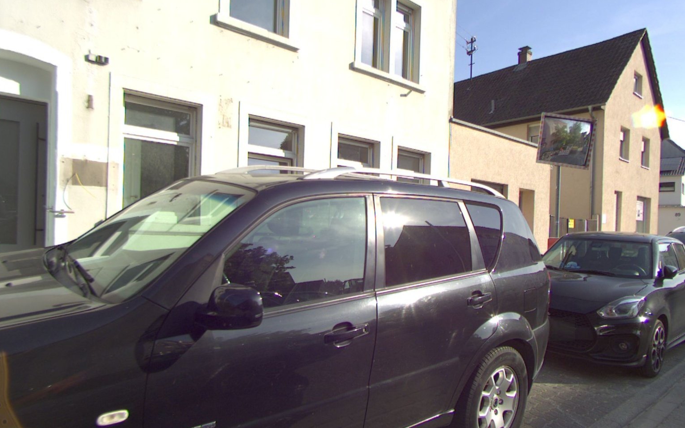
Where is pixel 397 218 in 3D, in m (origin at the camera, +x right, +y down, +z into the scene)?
(0.29, 0.02, 2.39)

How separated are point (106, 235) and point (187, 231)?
1122mm

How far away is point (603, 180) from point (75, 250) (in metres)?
19.5

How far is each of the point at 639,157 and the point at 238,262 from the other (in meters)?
22.2

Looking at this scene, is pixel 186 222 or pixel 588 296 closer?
pixel 186 222

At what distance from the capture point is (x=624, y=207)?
19169mm

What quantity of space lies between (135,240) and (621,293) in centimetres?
479

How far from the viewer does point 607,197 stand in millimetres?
17793

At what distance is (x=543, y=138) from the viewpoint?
332 inches

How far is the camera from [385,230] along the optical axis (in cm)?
230

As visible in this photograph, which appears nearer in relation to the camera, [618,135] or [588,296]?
[588,296]

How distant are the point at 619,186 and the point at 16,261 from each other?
834 inches

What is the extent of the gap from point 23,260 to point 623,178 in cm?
2150

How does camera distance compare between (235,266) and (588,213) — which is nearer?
(235,266)

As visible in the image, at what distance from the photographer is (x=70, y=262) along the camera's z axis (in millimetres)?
1904

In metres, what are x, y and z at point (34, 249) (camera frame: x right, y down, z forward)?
(-1.69, 0.19, 2.37)

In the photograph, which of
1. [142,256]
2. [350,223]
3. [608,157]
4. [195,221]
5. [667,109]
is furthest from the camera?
[667,109]

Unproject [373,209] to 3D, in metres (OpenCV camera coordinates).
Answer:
(0.15, -0.02, 2.26)

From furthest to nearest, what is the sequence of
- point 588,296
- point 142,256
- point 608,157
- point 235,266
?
1. point 608,157
2. point 588,296
3. point 235,266
4. point 142,256

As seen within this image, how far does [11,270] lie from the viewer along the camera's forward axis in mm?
1864

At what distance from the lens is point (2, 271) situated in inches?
73.7

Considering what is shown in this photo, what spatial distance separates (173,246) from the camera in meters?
1.82

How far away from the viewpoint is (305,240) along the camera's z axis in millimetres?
1995
